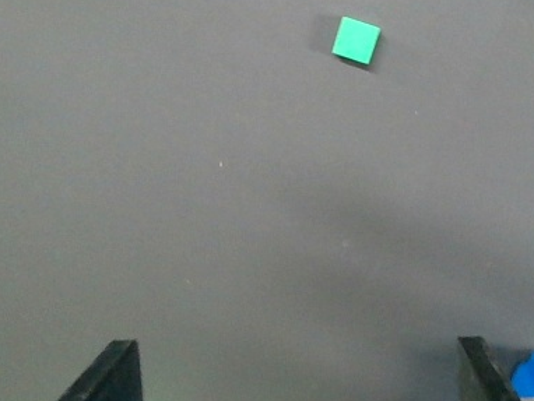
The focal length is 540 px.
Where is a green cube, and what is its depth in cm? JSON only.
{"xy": [355, 38], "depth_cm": 51.1}
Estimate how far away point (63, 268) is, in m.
0.62
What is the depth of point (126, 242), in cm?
61.0
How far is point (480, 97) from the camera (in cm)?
55.0
